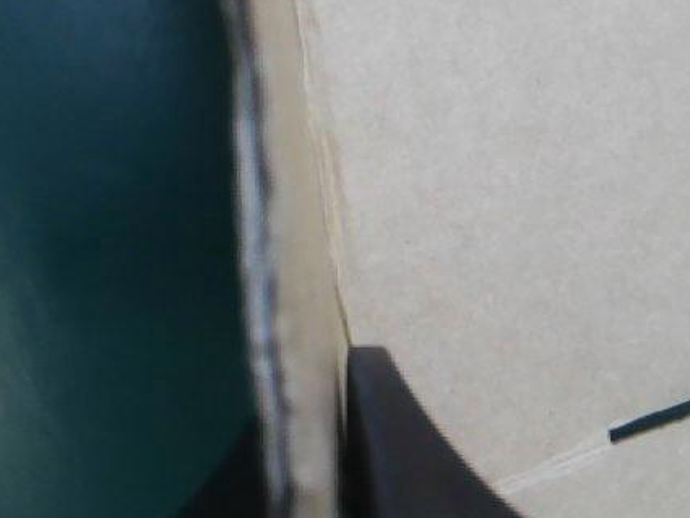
How far from the spot at (377, 0) is the spot at (629, 155) (mm)? No need to be exact. Reply in plain English.

The distance is about 71 millimeters.

Say the depth of the spot at (21, 315). Use mm. No need to be exact. Reply in plain English.

Approximately 167 millimeters.

distance camera the spot at (424, 460)
Use mm. No need to be exact. Reply in plain English.

Around 87 millimeters.

Tell me how far into the scene the spot at (629, 155) sits, measured from the camera. Use mm. No need to be exact. Reply in plain English.

I'd say 191 millimeters.

Compute the depth of the spot at (458, 509) in camera coordinates. Use mm. No need to be exact. Reply in plain English.

The depth is 77 millimeters.

How far is the spot at (458, 509) from the spot at (424, 460) (mm)? No need to be exact. Reply in plain English.

That's roughly 10 millimeters.

Need depth of the spot at (377, 0) from the camera. Use mm. No need to be exact. Reply in plain English.

170 millimeters or so.

